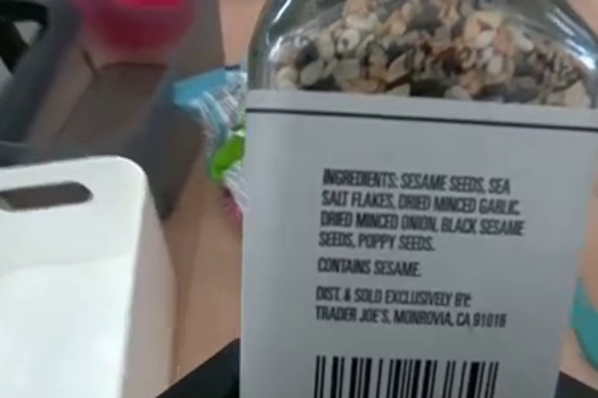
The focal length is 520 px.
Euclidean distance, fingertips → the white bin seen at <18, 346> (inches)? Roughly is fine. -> 11
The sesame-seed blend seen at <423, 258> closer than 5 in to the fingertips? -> Yes
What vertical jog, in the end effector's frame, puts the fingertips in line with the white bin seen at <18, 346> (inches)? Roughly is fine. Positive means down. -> 4
